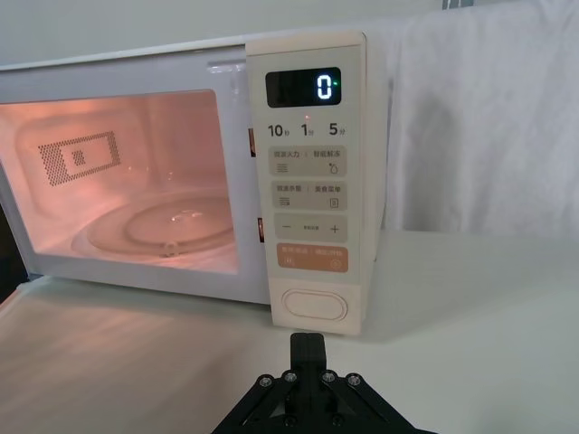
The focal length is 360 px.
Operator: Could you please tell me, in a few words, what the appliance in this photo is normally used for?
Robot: Heating or cooking food
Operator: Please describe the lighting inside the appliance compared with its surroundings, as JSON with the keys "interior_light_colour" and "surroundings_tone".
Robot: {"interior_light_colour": "warm pinkish-orange", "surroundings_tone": "pale and cool"}
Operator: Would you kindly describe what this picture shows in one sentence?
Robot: A white microwave with its door open and its interior lit stands on a pale surface, with a black gripper in the foreground and white fabric behind it on the right.
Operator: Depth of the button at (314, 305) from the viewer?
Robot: About 12 inches.
